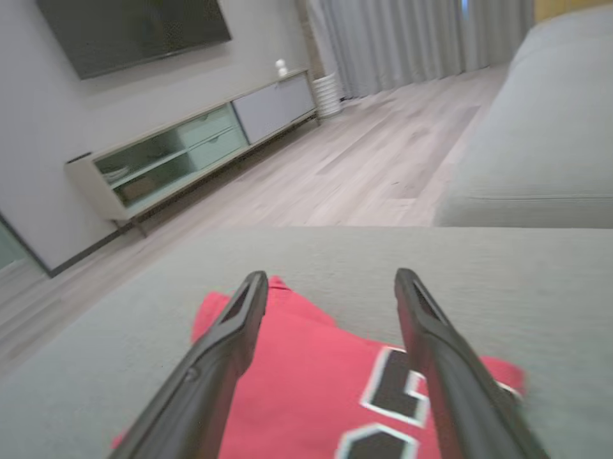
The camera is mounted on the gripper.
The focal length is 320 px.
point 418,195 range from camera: 4.0 feet.
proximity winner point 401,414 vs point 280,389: Point 401,414.
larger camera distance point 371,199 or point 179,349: Point 371,199.
